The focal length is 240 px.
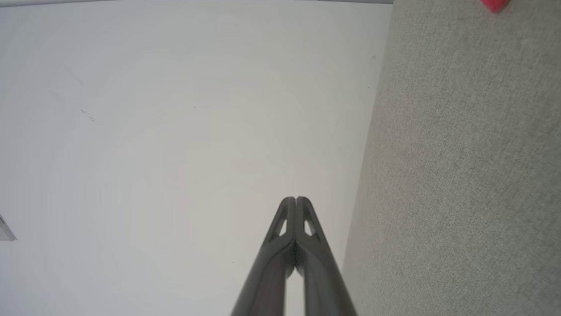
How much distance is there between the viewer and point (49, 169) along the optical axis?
0.627 m

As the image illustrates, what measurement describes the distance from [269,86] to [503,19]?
0.463 meters

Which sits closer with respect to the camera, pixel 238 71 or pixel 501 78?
pixel 501 78

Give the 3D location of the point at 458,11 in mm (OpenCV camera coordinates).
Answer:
(133, -110, 173)

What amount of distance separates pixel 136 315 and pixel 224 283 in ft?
1.042

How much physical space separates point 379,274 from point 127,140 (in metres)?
0.606

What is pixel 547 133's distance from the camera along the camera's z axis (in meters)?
0.109

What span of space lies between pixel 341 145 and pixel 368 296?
0.348 metres

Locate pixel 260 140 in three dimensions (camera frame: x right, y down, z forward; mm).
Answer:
(-49, -42, 603)

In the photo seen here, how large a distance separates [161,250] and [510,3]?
82.4 cm

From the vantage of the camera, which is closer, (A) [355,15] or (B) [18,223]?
(A) [355,15]

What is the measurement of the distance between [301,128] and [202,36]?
29.0 centimetres

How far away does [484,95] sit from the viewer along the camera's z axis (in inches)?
5.84

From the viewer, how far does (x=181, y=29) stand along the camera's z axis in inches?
20.35

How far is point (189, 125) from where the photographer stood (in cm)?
59.2

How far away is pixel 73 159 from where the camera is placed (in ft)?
2.030

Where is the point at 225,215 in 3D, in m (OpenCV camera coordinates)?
(-0.149, 0.154, 0.667)

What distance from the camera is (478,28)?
15.3 cm

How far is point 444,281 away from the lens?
0.598ft

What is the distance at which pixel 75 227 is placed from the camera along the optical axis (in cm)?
67.9

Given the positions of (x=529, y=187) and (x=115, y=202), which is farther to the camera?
(x=115, y=202)

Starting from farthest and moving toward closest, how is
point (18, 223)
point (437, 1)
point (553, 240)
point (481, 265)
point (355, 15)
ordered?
point (18, 223) → point (355, 15) → point (437, 1) → point (481, 265) → point (553, 240)

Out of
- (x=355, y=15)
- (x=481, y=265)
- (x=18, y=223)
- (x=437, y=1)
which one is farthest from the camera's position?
(x=18, y=223)
